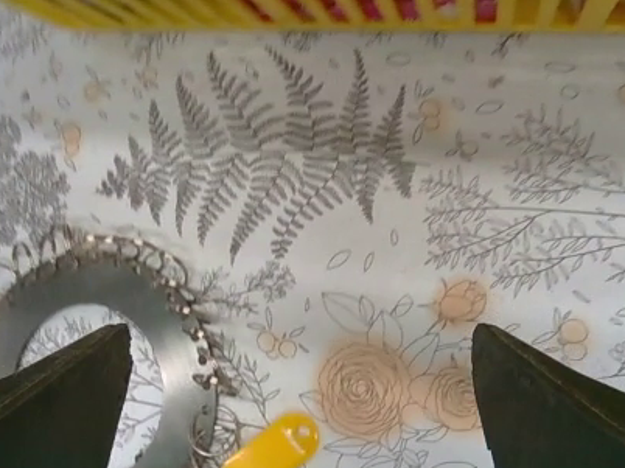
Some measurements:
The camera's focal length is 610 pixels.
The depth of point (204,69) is 29.8cm.
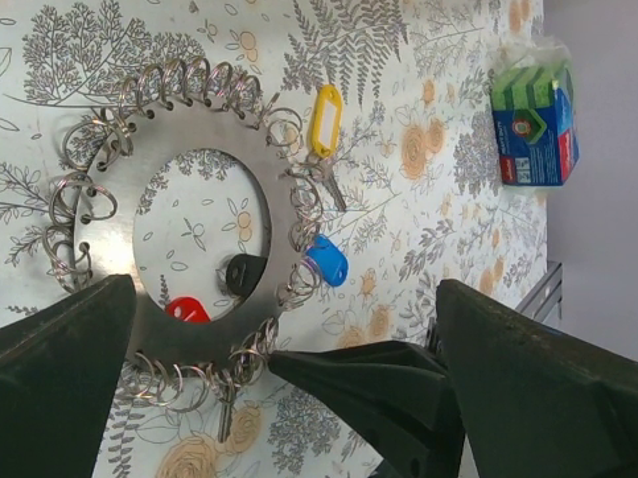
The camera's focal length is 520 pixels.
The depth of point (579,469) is 8.0cm.
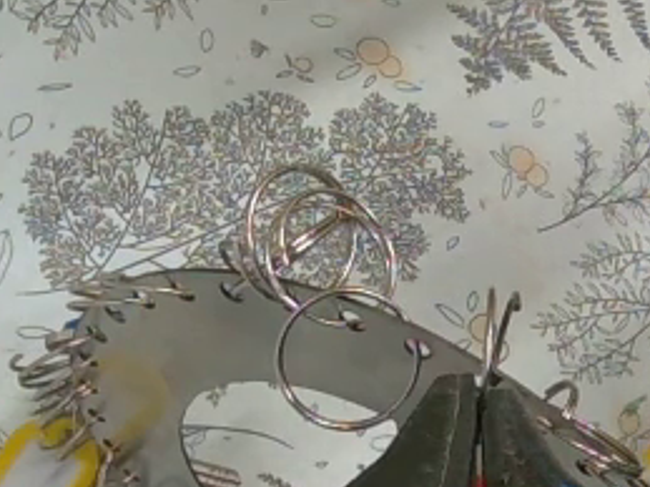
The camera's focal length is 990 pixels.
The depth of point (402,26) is 32.7cm.
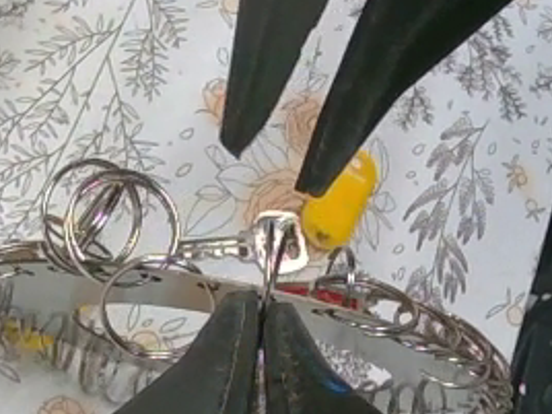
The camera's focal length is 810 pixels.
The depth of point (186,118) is 32.4cm.
